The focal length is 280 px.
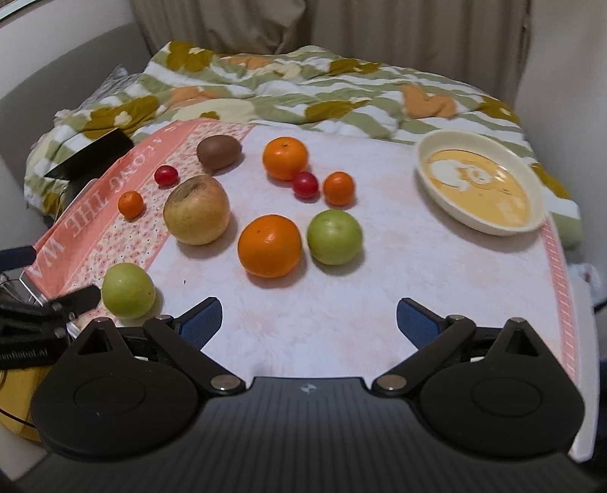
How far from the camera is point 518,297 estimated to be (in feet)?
0.76

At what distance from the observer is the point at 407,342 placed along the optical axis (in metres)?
0.22

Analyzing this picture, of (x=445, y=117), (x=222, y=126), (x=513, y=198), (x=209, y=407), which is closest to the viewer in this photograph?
(x=209, y=407)

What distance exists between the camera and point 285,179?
342 mm

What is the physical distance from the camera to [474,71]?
112.0cm

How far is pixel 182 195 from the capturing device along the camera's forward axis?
0.851 feet

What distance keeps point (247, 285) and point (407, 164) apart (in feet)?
0.87

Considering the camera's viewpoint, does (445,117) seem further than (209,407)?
Yes

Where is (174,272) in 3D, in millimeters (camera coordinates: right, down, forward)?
(-138, 40, 271)

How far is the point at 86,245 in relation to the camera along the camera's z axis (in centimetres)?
29.6

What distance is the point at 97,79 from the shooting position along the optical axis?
1.01m

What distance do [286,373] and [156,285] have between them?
160 millimetres

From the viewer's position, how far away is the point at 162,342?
0.238ft

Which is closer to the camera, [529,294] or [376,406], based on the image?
[376,406]

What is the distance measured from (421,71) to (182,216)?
1328mm

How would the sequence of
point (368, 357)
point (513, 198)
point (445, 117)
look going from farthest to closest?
1. point (445, 117)
2. point (513, 198)
3. point (368, 357)

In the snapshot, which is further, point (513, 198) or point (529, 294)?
point (513, 198)

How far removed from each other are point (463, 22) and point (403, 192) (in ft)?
4.30

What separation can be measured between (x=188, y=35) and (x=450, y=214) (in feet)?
5.54

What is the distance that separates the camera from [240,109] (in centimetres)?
81.1

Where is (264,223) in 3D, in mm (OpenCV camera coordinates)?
(-37, -9, 246)

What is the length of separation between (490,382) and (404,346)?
7.18 inches

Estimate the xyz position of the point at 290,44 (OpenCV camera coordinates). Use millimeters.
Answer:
(-86, -971, 1223)
